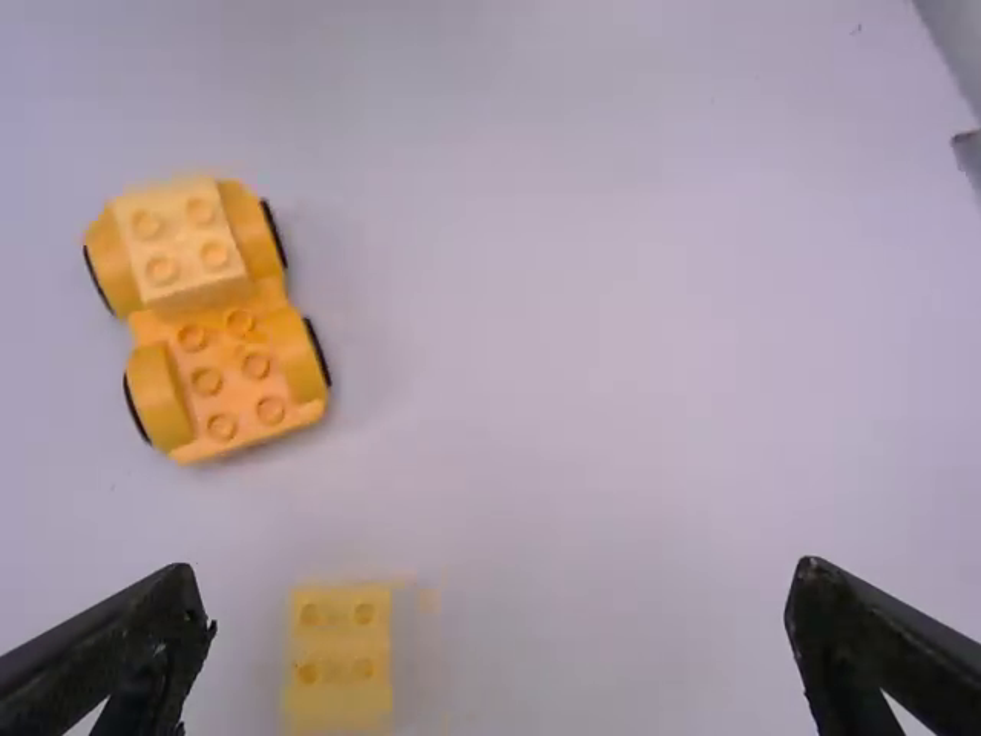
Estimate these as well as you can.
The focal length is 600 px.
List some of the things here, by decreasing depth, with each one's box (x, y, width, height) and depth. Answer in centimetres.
- yellow toy block: [84, 178, 246, 285]; 19.6 cm
- yellow toy block: [282, 586, 110, 147]; 18.3 cm

